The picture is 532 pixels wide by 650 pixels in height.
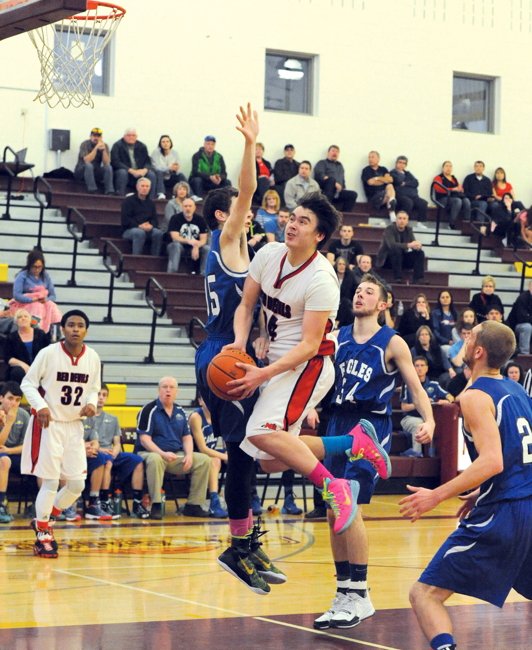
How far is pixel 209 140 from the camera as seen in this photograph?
1502cm

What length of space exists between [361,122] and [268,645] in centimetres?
1392

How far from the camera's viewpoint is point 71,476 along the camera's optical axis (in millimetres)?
7602

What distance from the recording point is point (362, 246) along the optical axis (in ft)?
46.2

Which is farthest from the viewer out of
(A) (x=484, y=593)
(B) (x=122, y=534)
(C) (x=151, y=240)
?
(C) (x=151, y=240)

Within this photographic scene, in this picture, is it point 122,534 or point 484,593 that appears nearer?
point 484,593

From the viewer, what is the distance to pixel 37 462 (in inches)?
297

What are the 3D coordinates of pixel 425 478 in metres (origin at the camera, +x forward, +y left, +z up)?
(11.31, -1.91, -1.82)

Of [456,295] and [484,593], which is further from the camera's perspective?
[456,295]

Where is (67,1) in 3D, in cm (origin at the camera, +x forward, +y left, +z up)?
(493, 103, 168)

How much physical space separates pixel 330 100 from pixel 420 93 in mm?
1949

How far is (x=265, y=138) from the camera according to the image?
16672 millimetres

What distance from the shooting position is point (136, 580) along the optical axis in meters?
6.49

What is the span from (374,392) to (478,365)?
4.97ft

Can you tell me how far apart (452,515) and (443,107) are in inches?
406

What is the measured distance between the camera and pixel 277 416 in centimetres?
479

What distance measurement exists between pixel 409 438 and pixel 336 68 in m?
8.28

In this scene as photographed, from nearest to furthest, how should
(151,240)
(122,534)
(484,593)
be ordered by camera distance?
(484,593), (122,534), (151,240)

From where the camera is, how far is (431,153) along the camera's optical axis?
18016 mm

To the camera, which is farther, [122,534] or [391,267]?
[391,267]

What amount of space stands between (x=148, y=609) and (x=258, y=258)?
221 centimetres

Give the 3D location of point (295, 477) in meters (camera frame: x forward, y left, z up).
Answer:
(11.16, -0.34, -1.79)

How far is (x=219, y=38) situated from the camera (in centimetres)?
1623
